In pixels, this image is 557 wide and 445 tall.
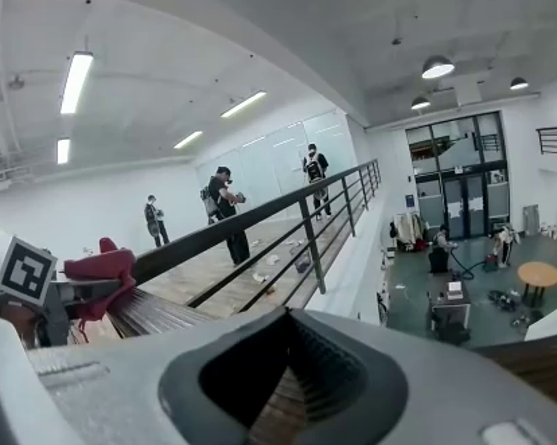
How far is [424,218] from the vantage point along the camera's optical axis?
20.908 ft

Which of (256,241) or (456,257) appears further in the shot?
(456,257)

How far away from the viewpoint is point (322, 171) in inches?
175.18

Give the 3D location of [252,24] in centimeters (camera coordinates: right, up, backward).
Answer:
(-18.7, 125.3, -95.8)

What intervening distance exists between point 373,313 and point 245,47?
3269mm

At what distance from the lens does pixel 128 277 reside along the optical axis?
301 millimetres

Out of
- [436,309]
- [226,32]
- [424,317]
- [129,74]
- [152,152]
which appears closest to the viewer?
[226,32]

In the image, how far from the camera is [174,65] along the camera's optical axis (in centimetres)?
285.2

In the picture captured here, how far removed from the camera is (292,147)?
4757mm

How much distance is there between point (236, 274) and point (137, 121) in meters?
5.667

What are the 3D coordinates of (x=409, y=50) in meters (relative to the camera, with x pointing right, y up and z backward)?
(2.985, 3.941, -3.182)

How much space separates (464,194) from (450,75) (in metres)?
4.092

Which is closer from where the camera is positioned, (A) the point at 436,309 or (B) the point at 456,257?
(A) the point at 436,309

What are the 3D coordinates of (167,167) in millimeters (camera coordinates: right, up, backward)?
(-3629, 1749, -6034)

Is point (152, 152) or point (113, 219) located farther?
point (152, 152)

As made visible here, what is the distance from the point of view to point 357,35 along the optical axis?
2786 millimetres

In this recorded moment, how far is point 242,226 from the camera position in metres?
0.948

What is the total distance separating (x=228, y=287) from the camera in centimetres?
250.9

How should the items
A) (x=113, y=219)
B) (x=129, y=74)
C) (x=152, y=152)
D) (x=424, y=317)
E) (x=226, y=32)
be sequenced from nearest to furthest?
(x=226, y=32) → (x=129, y=74) → (x=424, y=317) → (x=113, y=219) → (x=152, y=152)

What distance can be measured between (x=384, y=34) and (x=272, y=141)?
3535 mm

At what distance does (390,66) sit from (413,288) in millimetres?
5934

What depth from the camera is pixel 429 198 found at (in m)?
6.107

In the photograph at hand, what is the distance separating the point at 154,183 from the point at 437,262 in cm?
822.1
